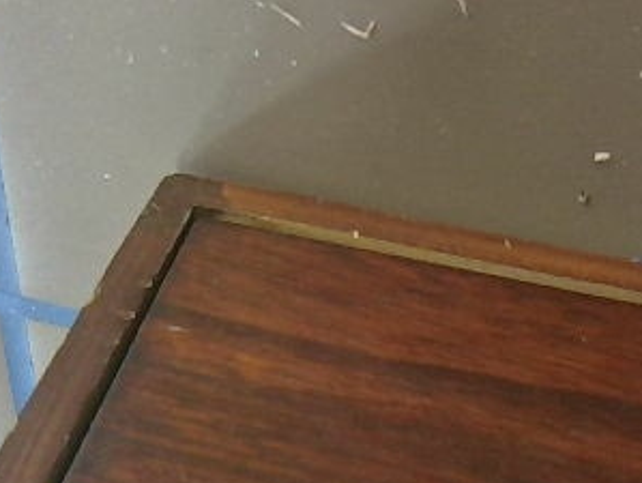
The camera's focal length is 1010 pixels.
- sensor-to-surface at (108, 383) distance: 22.6 cm
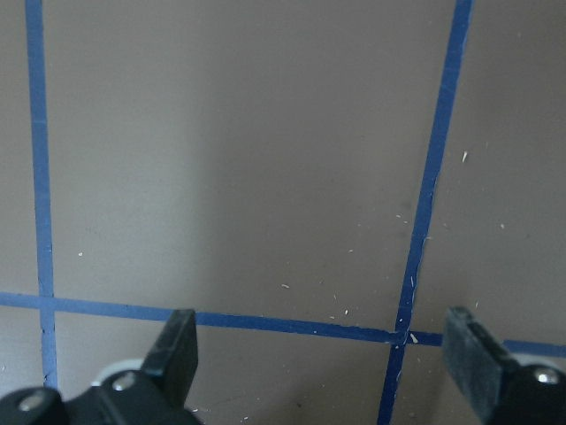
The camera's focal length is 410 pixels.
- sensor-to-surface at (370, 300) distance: 27.5 cm
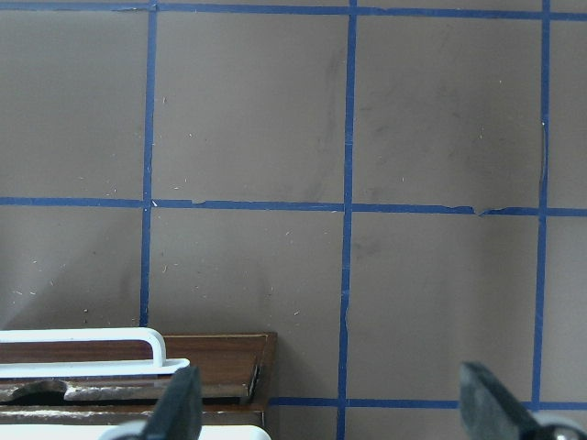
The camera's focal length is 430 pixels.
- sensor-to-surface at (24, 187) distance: 51.6 cm
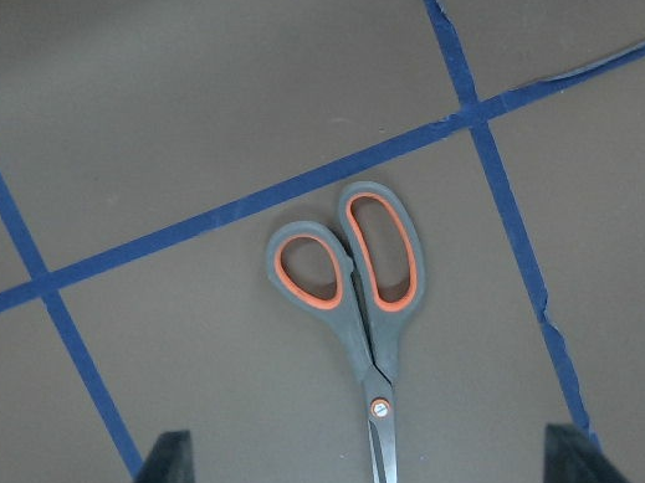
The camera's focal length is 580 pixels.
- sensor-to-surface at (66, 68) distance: 28.3 cm
